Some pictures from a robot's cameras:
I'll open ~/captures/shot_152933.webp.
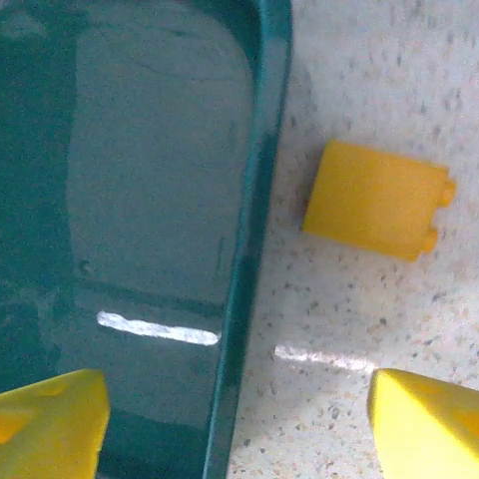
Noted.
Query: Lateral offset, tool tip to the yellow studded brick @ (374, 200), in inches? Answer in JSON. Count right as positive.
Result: {"right_in": 1.7}
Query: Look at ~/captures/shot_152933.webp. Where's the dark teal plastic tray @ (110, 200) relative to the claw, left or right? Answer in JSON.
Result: {"estimate": "left"}
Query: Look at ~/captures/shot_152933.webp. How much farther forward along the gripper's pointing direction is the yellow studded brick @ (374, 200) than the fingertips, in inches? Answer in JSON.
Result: {"estimate_in": 2.0}
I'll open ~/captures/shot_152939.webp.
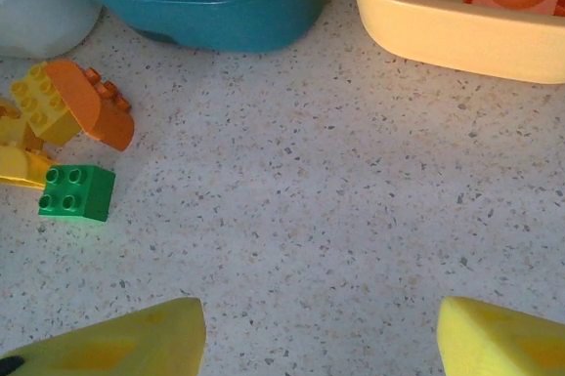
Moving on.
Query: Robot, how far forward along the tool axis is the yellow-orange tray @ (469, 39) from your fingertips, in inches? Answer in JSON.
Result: {"estimate_in": 4.6}
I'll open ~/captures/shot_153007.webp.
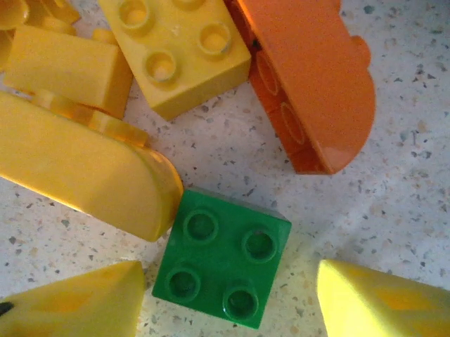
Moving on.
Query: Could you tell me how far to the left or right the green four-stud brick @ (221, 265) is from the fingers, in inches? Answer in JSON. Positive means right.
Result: {"right_in": -0.1}
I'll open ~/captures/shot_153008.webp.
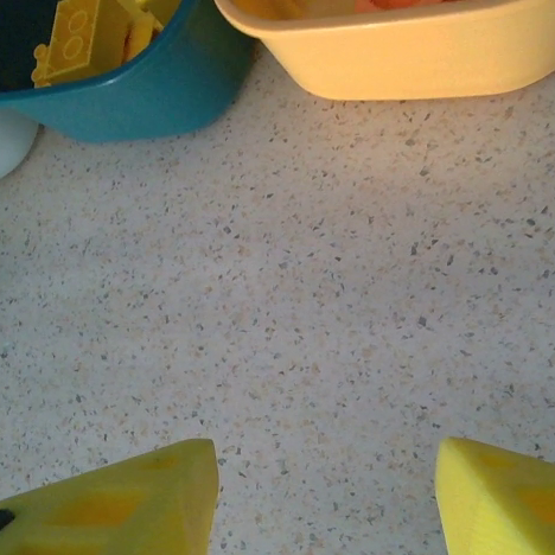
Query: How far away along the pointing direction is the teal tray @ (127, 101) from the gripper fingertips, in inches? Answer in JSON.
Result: {"estimate_in": 6.8}
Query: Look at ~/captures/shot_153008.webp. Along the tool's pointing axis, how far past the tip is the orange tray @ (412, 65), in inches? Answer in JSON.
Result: {"estimate_in": 5.3}
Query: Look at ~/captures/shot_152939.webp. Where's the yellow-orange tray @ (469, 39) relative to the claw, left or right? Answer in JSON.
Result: {"estimate": "right"}
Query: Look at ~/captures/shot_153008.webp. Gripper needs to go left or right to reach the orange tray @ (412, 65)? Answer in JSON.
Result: {"estimate": "right"}
